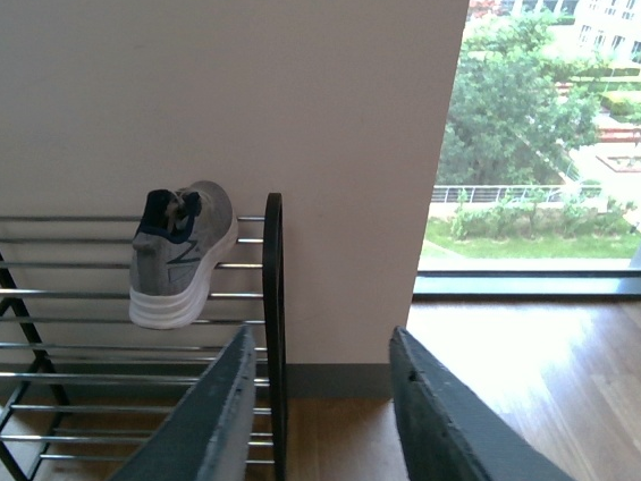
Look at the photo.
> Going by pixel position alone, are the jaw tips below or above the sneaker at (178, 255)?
below
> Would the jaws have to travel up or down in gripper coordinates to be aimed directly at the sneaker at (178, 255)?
down
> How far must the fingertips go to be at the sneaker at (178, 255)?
approximately 388 mm
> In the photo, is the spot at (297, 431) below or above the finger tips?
below
